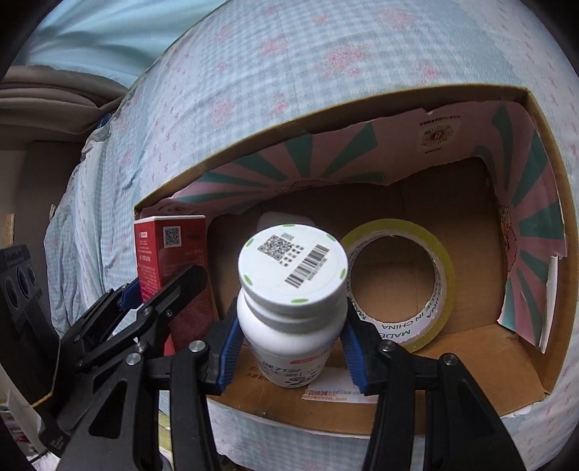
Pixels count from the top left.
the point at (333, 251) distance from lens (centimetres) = 8
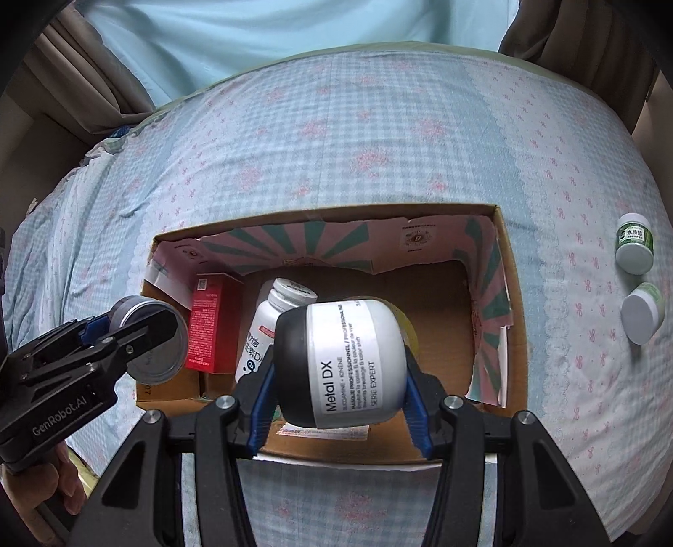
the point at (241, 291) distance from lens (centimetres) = 28
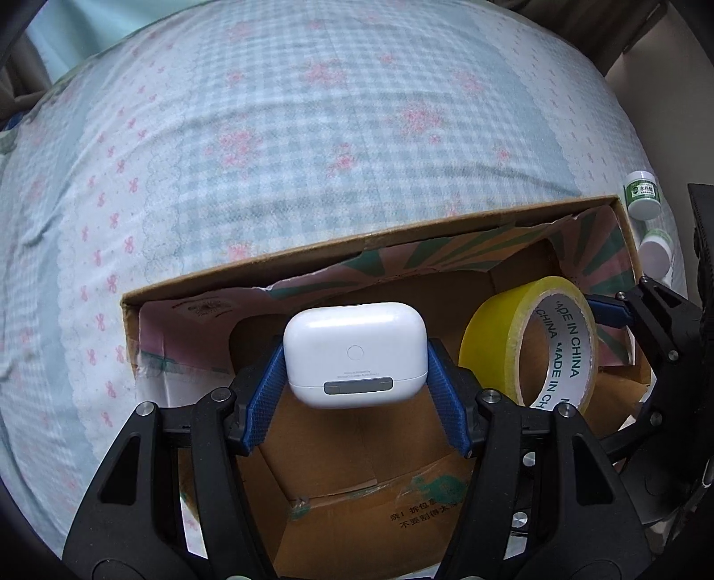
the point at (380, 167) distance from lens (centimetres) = 21
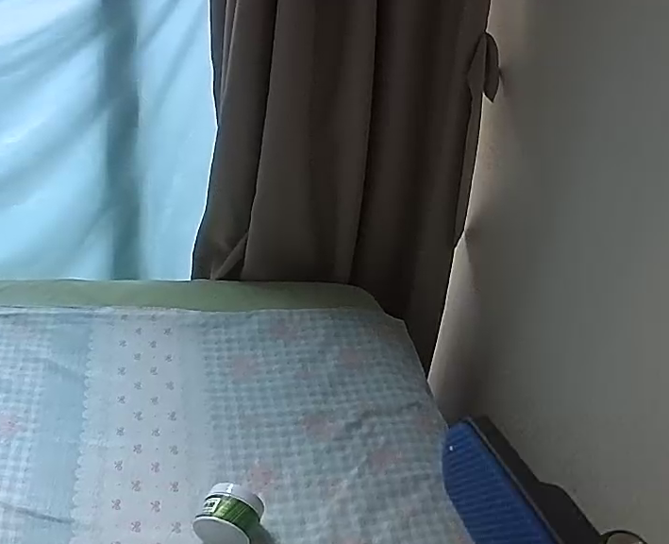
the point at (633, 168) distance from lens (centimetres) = 66
